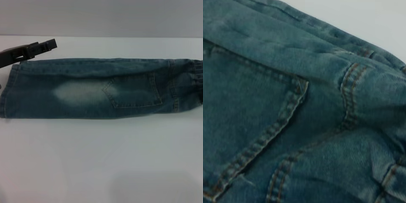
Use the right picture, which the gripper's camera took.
1. distance camera pixel column 386, row 3
Report lengths in millimeters. Roughly is fine.
316
2. Quick one: depth of pixel column 341, row 21? Report lengths in millimeters. Roughly is fine.
311
3. From this vantage point, how far off is pixel column 373, row 42? Report lengths in millimeters. Roughly is fine.
295
4. Pixel column 374, row 25: more than 500 millimetres from the lens or not?
No
